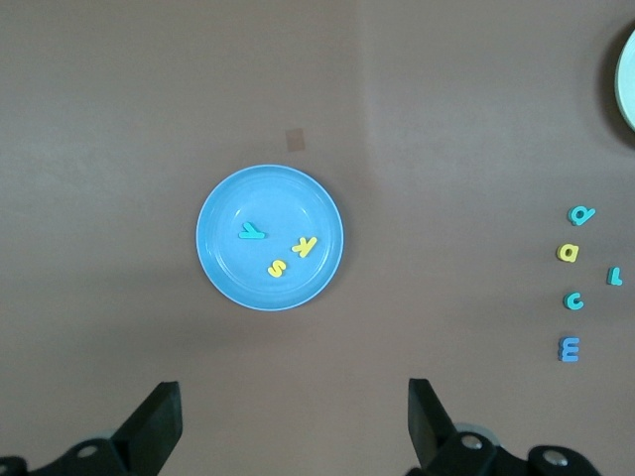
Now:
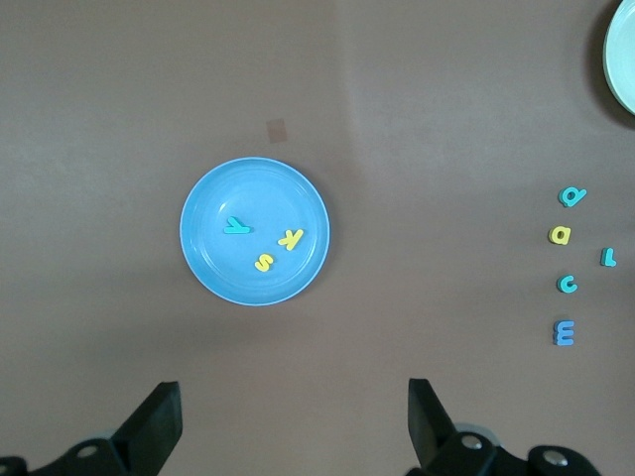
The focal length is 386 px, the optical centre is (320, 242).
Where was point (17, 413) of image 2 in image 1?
[24, 408]
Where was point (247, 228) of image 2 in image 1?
[262, 234]
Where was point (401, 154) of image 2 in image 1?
[415, 167]
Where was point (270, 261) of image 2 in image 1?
[283, 267]
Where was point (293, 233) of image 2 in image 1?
[307, 240]
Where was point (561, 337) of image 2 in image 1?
[566, 353]
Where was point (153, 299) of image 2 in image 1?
[165, 301]
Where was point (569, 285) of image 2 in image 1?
[575, 302]
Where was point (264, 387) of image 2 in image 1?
[271, 391]
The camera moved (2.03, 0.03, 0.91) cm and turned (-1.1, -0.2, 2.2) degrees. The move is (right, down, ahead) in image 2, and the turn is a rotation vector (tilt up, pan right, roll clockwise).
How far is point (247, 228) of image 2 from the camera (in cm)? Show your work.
Match in image 1: (262, 234)
Lens distortion: small
Without the rotation = (262, 234) rotated by (1.1, 0.2, -2.2) degrees = (263, 229)
Disparity in x = 263 - 247 = 16 px
Pixels from centre = 263 - 320 = -57 px
Depth = (focal length · move right - pixels from centre · move ahead) / disparity = (386 · 2.03 - (-57) · 0.91) / 16 = (783.58 - (-51.87)) / 16 = 835.45 / 16 = 52.2 cm
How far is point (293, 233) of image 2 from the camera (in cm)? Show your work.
Match in image 1: (307, 240)
Lens distortion: small
Without the rotation = (307, 240) rotated by (1.1, 0.2, -2.2) degrees = (308, 233)
Disparity in x = 308 - 293 = 15 px
Pixels from centre = 308 - 320 = -12 px
Depth = (focal length · move right - pixels from centre · move ahead) / disparity = (386 · 2.03 - (-12) · 0.91) / 15 = (783.58 - (-10.92)) / 15 = 794.5 / 15 = 53.0 cm
